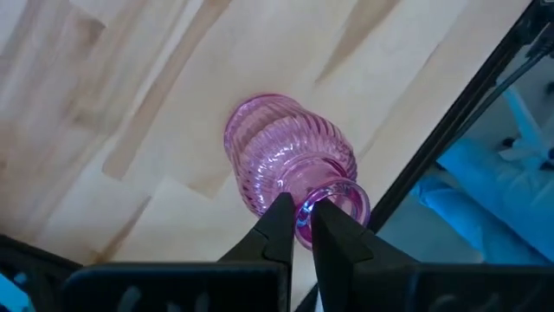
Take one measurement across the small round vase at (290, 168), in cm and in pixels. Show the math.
Actual size ≈ 5.6 cm
Endpoints: (239, 192), (349, 143)
Size in the image = √((349 - 239)² + (192 - 143)²) = 120 px
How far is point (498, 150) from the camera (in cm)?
147.2
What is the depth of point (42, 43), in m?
0.190
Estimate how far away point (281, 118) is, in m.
0.136
